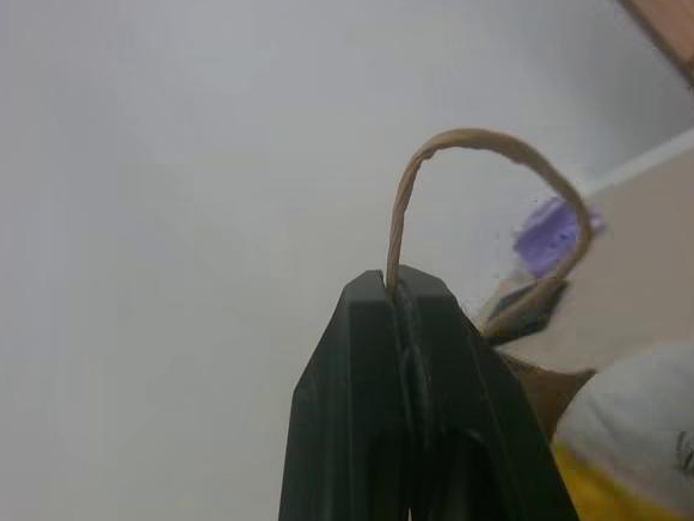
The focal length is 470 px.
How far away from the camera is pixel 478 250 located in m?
0.758

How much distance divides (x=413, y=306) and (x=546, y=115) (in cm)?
91.2

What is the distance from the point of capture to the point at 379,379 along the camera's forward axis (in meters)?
0.064

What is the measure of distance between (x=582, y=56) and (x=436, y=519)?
1090mm

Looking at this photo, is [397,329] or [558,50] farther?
[558,50]

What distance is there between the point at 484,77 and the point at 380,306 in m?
0.877

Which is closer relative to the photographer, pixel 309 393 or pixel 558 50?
pixel 309 393

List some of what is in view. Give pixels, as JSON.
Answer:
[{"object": "white egg toy", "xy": [663, 420]}]

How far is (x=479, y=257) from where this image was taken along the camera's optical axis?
0.756 metres

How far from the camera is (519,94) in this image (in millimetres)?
860

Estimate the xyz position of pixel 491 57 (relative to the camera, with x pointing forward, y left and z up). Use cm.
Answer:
(86.5, -26.7, 37.5)

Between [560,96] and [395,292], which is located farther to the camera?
[560,96]

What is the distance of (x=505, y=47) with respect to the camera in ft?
2.895

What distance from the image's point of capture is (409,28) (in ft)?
2.733

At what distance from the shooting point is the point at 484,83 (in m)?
0.845

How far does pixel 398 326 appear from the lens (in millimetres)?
74

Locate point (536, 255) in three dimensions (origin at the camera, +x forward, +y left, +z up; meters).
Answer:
(0.660, -0.267, 0.008)

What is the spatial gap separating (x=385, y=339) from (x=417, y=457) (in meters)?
0.017
